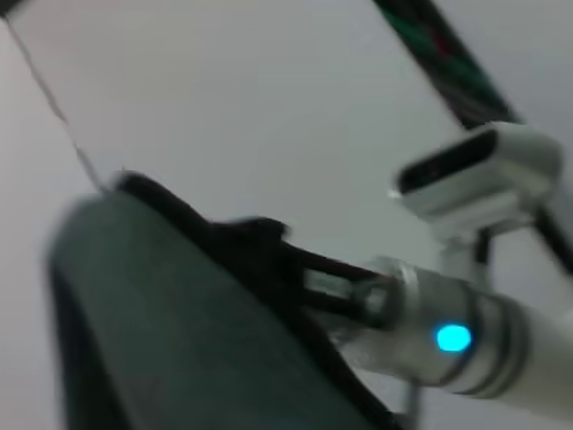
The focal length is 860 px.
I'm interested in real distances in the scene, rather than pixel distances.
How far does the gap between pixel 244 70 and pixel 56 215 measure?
244mm

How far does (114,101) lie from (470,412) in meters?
0.510

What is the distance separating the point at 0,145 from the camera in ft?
2.898

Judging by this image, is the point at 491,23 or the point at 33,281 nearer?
the point at 33,281

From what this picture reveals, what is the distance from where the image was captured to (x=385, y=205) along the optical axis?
0.844 metres

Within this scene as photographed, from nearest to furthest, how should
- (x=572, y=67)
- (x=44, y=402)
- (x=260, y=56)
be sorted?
(x=44, y=402) < (x=260, y=56) < (x=572, y=67)

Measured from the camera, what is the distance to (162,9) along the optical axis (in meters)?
0.974

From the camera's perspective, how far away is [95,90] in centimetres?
99.0

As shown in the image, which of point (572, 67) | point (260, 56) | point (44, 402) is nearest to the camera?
point (44, 402)

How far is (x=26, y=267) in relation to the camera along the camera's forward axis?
794mm

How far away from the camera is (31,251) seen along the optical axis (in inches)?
31.97

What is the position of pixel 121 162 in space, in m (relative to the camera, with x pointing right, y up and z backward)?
(-0.179, 0.057, -0.962)

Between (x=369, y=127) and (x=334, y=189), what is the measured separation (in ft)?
0.234

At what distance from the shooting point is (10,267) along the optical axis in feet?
2.556

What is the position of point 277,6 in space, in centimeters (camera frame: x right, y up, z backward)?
(-0.9, 21.7, -92.0)

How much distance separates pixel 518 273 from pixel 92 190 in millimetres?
459

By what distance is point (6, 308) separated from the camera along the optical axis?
74.2 centimetres

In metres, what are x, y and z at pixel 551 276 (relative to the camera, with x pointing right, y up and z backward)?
(0.245, -0.056, -0.786)

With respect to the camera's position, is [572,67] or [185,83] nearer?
[185,83]

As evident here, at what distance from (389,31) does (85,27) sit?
0.357 m

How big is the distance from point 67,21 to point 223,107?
0.229 metres

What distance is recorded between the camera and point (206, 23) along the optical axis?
951 millimetres

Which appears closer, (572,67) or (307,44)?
(307,44)
